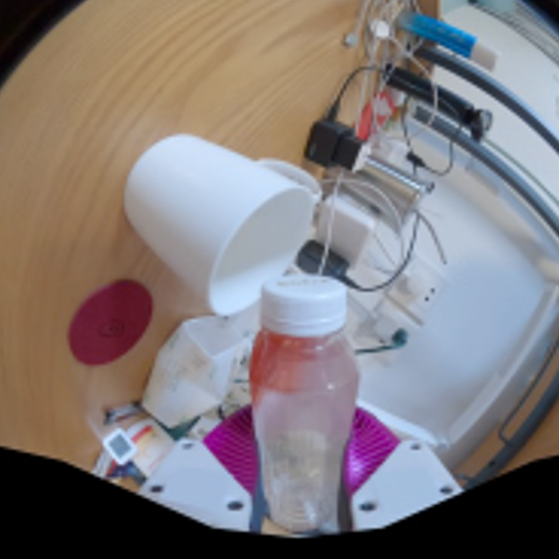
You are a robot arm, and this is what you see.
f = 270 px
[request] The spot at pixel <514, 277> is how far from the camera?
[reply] About 33.0 centimetres.
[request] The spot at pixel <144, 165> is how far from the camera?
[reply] About 12.0 centimetres.
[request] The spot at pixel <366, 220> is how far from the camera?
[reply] About 29.5 centimetres.
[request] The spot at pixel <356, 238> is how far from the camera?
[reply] About 31.3 centimetres.
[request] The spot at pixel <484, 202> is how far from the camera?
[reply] About 35.5 centimetres.
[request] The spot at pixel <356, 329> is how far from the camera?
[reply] About 41.8 centimetres.
